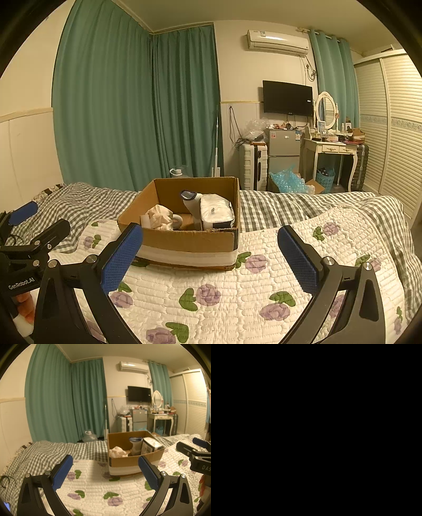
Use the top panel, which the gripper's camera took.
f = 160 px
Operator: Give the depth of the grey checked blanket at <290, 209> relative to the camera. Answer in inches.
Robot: 15.5 in
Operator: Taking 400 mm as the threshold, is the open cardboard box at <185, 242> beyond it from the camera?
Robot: no
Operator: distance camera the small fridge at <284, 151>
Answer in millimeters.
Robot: 1585 mm
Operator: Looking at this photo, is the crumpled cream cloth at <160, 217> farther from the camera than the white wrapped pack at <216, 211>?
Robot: yes
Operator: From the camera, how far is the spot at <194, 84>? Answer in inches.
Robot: 72.0 in
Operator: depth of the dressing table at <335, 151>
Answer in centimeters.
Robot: 145.0 cm
